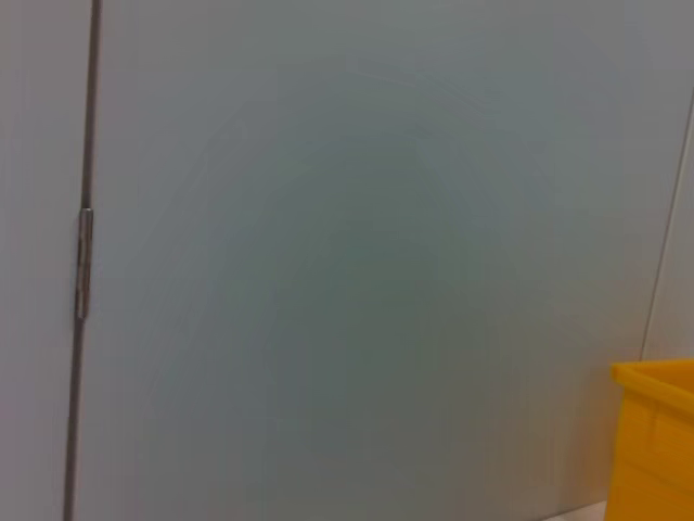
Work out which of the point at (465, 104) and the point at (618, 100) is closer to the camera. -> the point at (465, 104)
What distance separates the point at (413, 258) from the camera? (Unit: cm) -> 36.1 centimetres
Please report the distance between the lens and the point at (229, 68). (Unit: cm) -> 28.5 centimetres
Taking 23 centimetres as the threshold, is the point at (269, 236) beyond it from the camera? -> yep
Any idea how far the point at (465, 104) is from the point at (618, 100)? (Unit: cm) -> 13.2 centimetres
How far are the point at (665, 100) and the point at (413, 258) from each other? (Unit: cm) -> 23.2 centimetres
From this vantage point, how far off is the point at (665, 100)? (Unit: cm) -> 45.5 centimetres
